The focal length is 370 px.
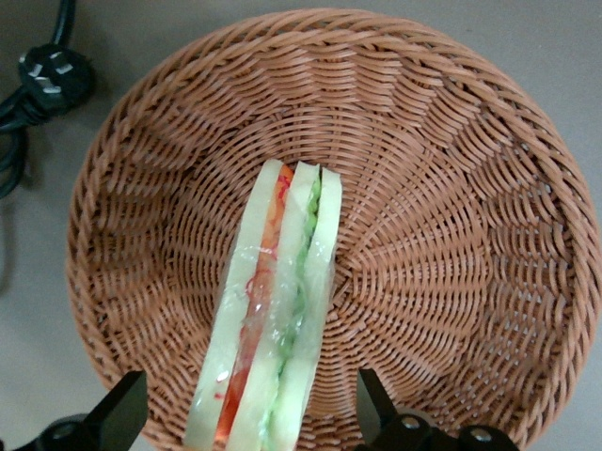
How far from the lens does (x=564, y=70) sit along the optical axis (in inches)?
8.27

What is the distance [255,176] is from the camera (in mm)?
230

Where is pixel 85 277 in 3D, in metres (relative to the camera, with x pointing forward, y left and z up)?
(0.213, 0.129, -0.028)

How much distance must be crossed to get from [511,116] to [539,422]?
0.533 feet

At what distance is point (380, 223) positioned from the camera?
22.3 centimetres

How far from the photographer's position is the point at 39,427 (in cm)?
31.2

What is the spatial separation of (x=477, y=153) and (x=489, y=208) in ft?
0.121

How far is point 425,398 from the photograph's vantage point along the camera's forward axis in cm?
24.5

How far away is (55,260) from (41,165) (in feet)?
0.234

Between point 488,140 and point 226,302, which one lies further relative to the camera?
point 488,140

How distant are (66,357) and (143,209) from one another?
16.2 centimetres

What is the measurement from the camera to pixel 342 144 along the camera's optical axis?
8.63 inches

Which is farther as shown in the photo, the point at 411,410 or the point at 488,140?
the point at 411,410

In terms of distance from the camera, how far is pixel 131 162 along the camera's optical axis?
208mm

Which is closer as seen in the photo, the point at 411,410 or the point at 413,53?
the point at 413,53

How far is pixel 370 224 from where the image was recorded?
0.226m

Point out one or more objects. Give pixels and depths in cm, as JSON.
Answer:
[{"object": "sandwich", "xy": [273, 319], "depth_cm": 16.2}]

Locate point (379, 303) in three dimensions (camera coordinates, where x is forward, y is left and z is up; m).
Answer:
(0.234, -0.049, -0.047)
